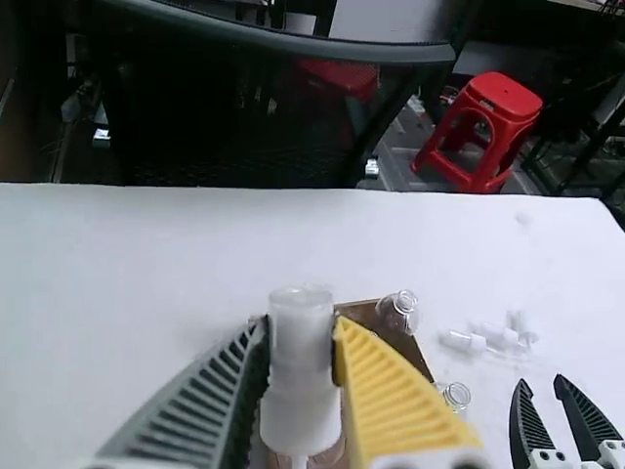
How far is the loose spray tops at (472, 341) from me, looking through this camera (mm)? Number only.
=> 500
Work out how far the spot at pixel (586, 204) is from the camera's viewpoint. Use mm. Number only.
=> 704
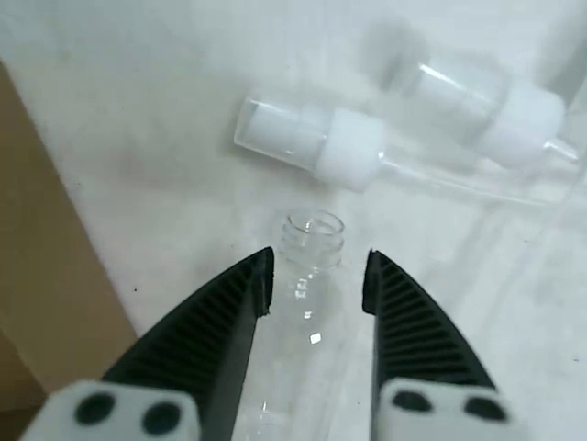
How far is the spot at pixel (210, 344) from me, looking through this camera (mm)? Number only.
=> 96
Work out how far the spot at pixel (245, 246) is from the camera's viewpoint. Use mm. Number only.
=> 166
